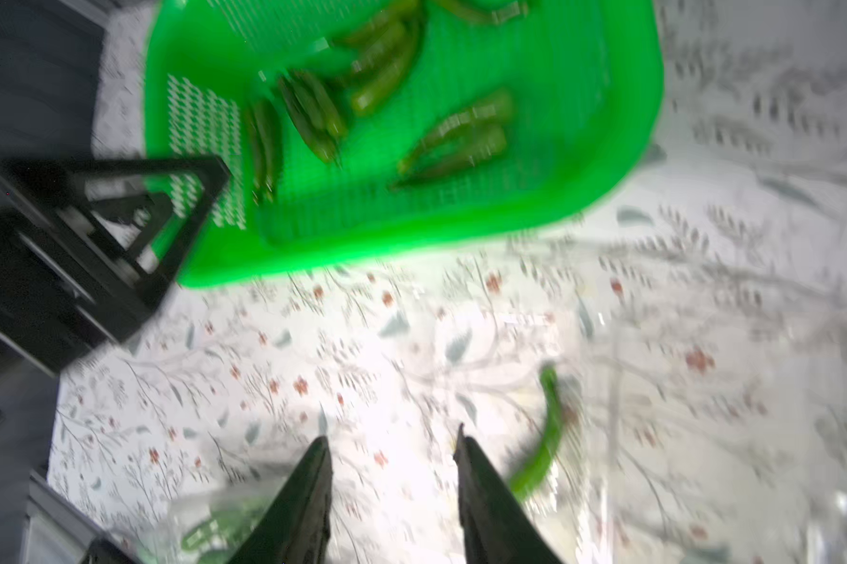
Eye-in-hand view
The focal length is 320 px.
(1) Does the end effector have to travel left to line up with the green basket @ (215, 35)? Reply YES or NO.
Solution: YES
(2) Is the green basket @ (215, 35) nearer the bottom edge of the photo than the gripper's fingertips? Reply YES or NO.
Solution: NO
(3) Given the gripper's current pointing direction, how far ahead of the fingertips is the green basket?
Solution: Roughly 331 mm
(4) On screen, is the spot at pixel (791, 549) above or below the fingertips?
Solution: Below
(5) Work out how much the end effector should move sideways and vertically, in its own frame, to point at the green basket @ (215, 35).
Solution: Left by 188 mm, then up by 143 mm
